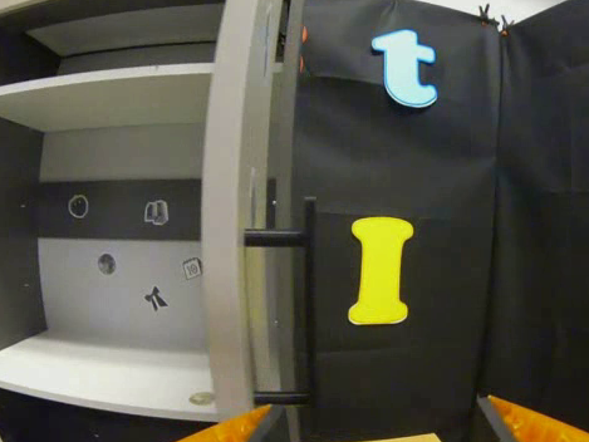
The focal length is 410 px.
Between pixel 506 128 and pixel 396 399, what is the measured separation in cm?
99.6

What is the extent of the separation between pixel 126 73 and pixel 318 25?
0.800m

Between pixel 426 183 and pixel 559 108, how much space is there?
0.453 meters

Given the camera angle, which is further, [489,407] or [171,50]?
[171,50]

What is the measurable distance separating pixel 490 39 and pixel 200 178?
3.614 ft

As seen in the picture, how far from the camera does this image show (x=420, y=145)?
1.085m

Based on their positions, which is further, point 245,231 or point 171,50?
point 171,50

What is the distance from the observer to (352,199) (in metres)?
1.061

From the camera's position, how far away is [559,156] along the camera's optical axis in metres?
0.870

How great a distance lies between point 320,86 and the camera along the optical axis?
1055 mm

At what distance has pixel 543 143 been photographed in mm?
928

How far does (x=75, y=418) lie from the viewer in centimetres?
63.0

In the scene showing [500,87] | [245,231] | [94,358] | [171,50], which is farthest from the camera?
[500,87]

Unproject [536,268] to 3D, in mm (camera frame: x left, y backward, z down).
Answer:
(-640, -927, 144)

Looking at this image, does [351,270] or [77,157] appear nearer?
[77,157]

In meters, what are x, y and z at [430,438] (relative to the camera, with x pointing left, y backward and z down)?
(-0.307, -0.817, 0.613)

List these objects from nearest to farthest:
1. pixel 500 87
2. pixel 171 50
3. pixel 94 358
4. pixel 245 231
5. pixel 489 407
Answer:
pixel 489 407, pixel 245 231, pixel 94 358, pixel 171 50, pixel 500 87

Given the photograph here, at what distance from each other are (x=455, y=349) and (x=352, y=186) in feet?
2.066

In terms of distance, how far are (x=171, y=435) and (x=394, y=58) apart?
3.942ft

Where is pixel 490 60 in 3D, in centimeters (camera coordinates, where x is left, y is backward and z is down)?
(-62.3, -112.4, -61.5)

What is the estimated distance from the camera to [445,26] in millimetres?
1122

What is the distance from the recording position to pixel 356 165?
1.064 meters

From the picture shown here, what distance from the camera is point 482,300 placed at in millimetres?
1089
